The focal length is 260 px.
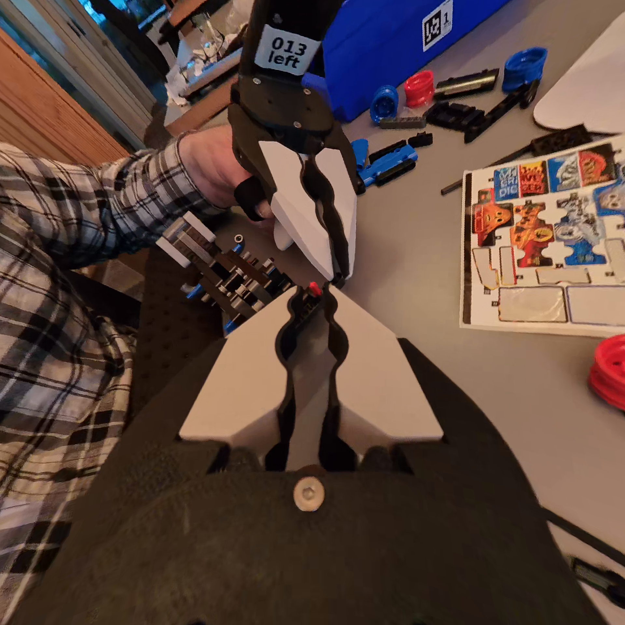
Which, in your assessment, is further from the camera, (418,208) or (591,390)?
(418,208)

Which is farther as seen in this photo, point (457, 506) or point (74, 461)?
point (74, 461)

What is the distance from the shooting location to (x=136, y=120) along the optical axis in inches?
153.36

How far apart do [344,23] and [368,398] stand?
1.207 ft

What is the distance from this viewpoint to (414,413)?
0.07 m

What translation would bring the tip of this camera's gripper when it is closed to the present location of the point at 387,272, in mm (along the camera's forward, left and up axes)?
(64, -61, 18)

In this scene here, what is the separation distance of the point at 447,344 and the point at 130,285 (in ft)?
7.50

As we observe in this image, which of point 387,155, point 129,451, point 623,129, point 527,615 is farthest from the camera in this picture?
point 387,155

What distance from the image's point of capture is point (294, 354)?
215 mm

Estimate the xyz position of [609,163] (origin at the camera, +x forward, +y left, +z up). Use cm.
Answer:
(17.5, -19.8, 10.0)

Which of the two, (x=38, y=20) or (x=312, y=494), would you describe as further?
(x=38, y=20)

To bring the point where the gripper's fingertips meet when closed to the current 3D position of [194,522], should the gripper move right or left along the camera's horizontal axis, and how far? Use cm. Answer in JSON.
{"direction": "left", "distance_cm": 2.1}

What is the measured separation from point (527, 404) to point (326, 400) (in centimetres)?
11.6

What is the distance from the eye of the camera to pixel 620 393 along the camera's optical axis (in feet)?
0.39

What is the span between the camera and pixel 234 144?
0.579 feet

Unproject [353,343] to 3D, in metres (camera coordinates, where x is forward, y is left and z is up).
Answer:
(0.092, -0.014, -0.011)

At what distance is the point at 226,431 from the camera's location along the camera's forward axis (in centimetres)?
6.4

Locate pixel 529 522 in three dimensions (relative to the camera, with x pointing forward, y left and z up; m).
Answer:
(0.049, -0.041, -0.039)

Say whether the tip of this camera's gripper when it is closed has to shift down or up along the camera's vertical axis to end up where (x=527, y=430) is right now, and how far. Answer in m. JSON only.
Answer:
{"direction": "down", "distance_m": 0.076}

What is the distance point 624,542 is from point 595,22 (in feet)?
1.38

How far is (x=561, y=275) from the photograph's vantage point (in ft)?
0.53

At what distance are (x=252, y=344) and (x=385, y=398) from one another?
0.154ft

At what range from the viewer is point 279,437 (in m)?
0.08

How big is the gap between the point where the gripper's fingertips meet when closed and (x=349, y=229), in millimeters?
54

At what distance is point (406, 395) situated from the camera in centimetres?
7.4

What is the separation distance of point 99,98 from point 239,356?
15.928ft

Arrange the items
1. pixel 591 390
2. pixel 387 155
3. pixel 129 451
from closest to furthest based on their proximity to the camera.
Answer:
pixel 129 451 → pixel 591 390 → pixel 387 155
